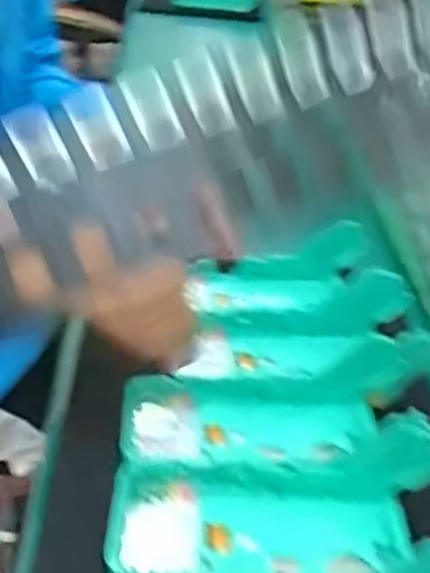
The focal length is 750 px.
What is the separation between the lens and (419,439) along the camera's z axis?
411 mm

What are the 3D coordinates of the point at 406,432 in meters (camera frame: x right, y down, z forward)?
(0.103, 0.078, 0.412)

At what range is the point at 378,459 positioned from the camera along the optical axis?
1.373 feet

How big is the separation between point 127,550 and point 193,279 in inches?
9.92

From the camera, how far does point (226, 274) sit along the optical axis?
24.34 inches

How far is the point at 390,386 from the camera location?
496mm

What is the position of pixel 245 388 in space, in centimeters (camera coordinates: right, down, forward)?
(2.0, 6.6, 49.5)

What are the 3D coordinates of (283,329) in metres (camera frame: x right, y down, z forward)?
(0.051, 0.032, 0.563)

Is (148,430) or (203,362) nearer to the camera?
(148,430)

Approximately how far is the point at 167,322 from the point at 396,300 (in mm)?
202

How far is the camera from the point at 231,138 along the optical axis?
0.15 m

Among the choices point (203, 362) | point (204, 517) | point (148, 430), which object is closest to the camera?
point (204, 517)

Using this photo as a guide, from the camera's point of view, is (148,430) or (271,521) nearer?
(271,521)

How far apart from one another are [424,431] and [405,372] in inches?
3.36

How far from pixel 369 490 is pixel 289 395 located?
0.09 meters

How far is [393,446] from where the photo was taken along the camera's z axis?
16.34 inches

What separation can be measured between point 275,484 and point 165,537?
6.8 centimetres

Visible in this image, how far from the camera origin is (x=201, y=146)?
0.15 metres

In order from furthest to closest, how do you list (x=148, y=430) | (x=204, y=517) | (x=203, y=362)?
(x=203, y=362) → (x=148, y=430) → (x=204, y=517)

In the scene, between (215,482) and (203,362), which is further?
(203,362)

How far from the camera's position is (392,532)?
0.42 metres

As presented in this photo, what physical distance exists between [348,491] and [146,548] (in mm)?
116

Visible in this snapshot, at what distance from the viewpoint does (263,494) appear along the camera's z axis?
1.389 ft
